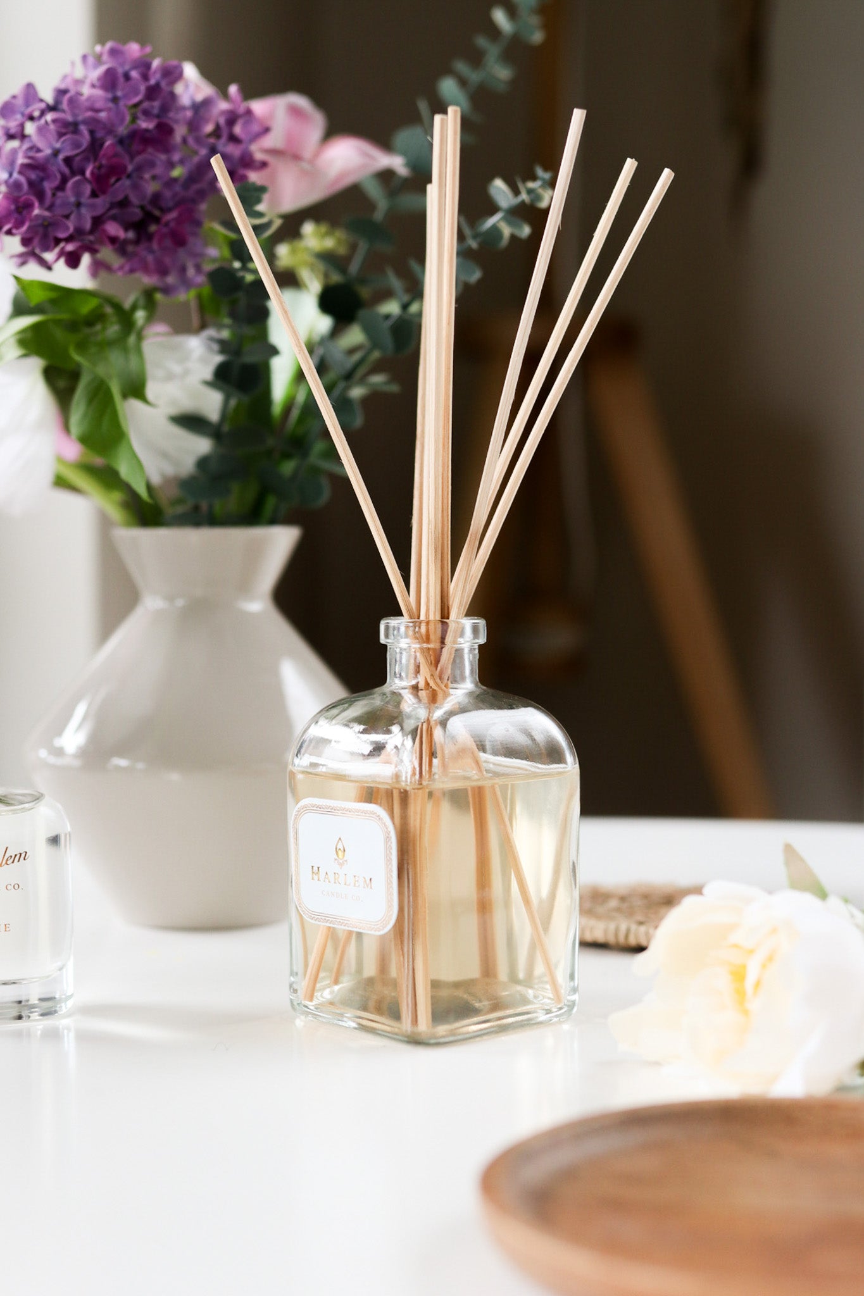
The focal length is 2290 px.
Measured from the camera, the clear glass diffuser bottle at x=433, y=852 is 0.575 m away.
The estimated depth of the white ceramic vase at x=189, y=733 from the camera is 0.697 m.
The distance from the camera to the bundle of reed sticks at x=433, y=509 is 0.587 m.
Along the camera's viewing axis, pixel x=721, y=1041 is 0.525 m out.
